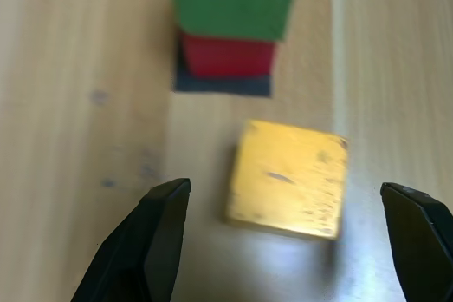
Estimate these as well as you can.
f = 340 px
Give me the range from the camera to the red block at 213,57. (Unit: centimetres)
14.9 centimetres.

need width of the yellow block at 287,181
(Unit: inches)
1.5 inches.

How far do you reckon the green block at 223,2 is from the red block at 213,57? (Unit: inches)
1.3 inches.

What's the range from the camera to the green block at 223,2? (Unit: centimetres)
11.7 centimetres.

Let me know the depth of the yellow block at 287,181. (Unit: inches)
4.5 inches.

